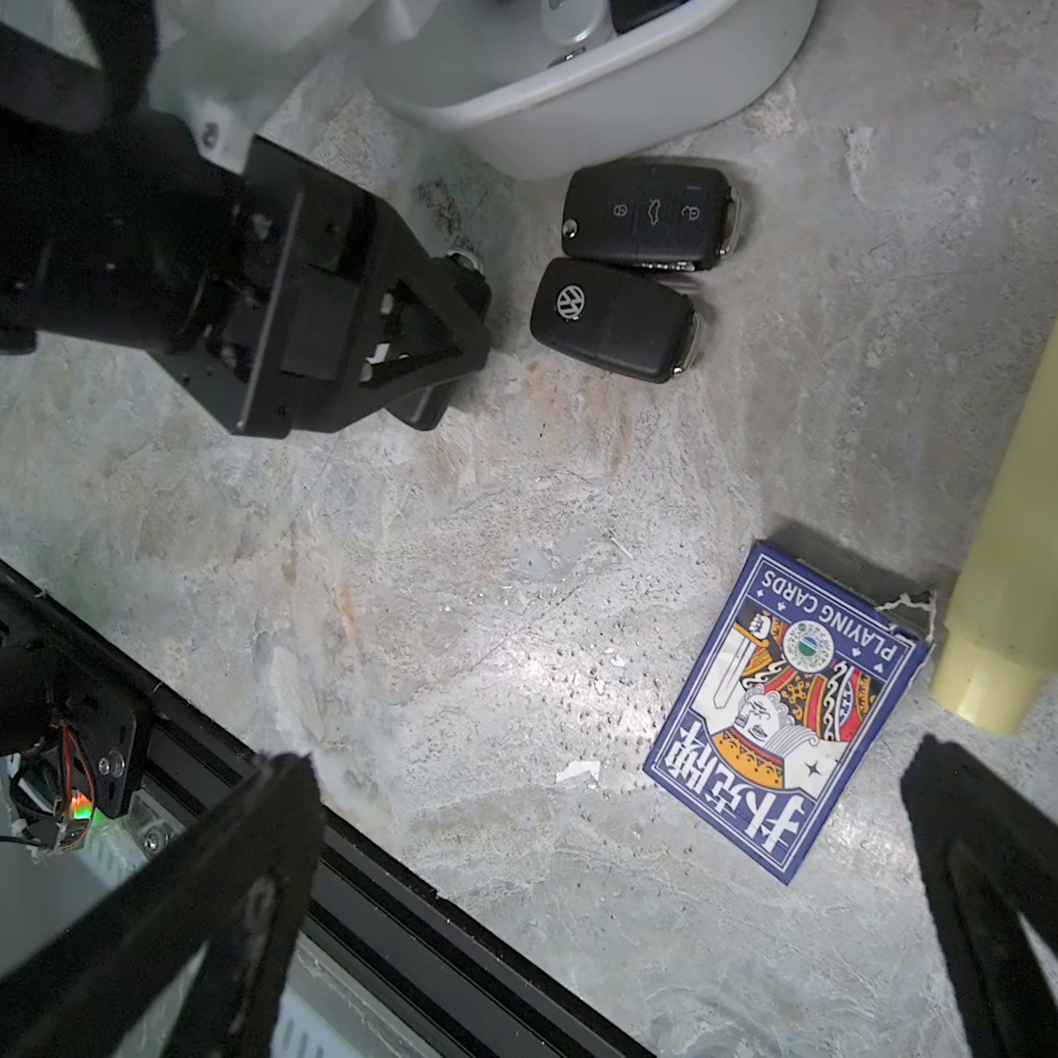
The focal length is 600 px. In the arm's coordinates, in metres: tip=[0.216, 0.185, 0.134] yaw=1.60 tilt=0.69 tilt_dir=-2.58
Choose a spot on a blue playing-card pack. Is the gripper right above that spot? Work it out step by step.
Blue playing-card pack: at (805, 670)
Going straight down, the gripper lands at: (744, 727)
Error right in the image: about 0.021 m
Error up in the image: about 0.018 m
Image right, in the arm's axes = (cos(yaw), sin(yaw)) = (cos(1.60), sin(1.60)) = (-0.029, 1.000)
Image up, in the arm's axes = (-sin(yaw), cos(yaw)) = (-1.000, -0.029)
Move = error right * image right + error up * image up = 0.021 * (-0.029, 1.000) + 0.018 * (-1.000, -0.029) = (-0.019, 0.020) m
Target = tip + move = (0.216, 0.185) + (-0.019, 0.020) = (0.197, 0.205) m
Length of the move = sqrt((-0.019)^2 + 0.020^2) = 0.028 m
Lined up (within 0.02 m)? 0.028 >= 0.02, so no
